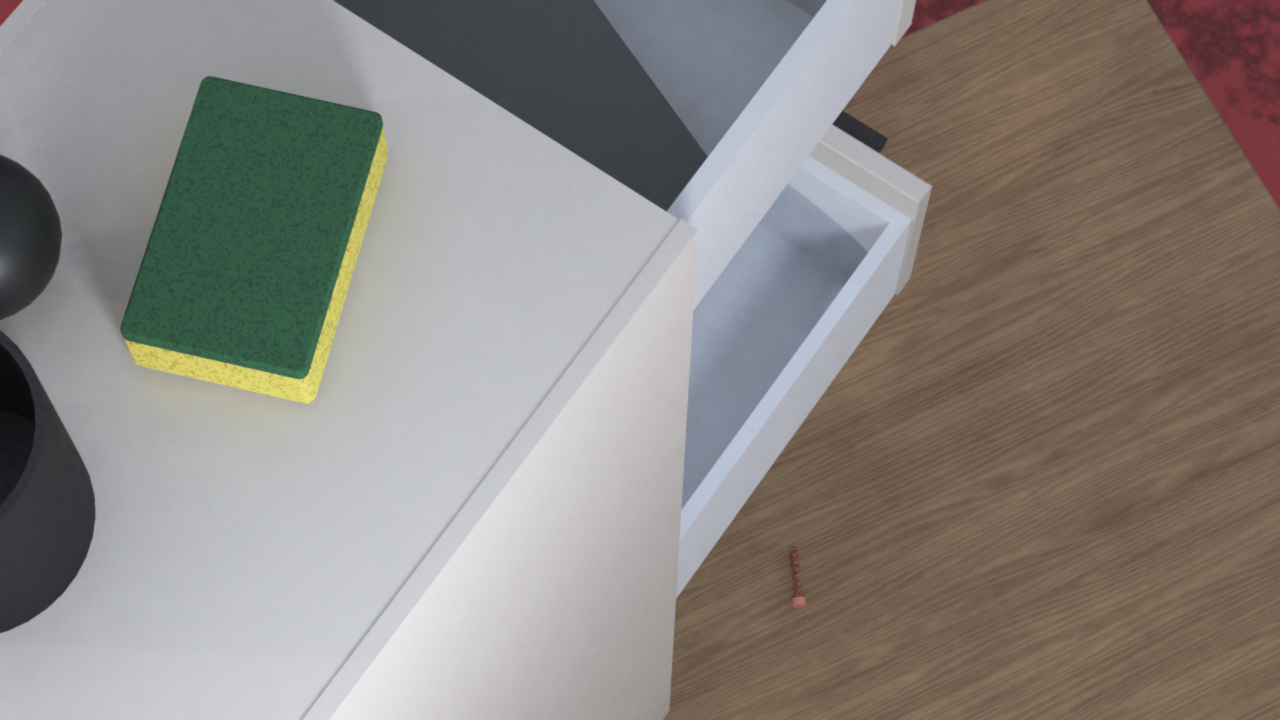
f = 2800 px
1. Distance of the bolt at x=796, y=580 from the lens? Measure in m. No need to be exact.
1.6 m
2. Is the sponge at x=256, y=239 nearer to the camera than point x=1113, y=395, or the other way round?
the sponge at x=256, y=239
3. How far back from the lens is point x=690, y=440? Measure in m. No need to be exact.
1.5 m
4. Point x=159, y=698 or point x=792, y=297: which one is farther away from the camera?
point x=792, y=297
